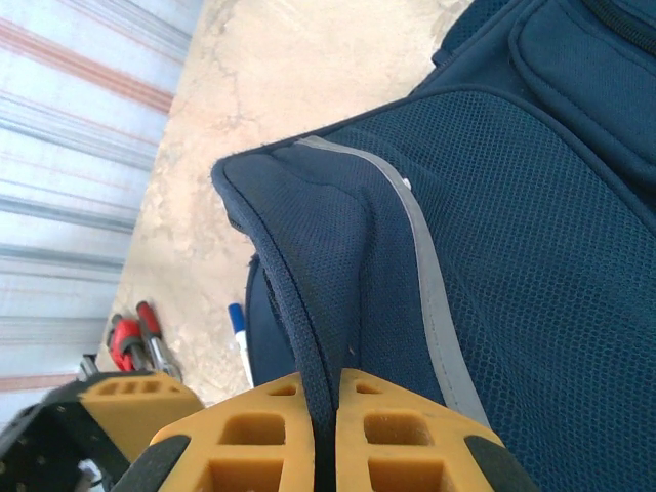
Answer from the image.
how far away is the spot at [601, 140] from the spot at [18, 345]
In mm, please. Answer in a sentence.
I get 832 millimetres.
how far away is the spot at [455, 257] from the spot at [523, 105]
In mm, please. Answer in a sentence.
I get 75 millimetres.
how far away is the spot at [429, 176] from the spot at [361, 380]
In mm, please. Answer in a sentence.
I get 108 millimetres.
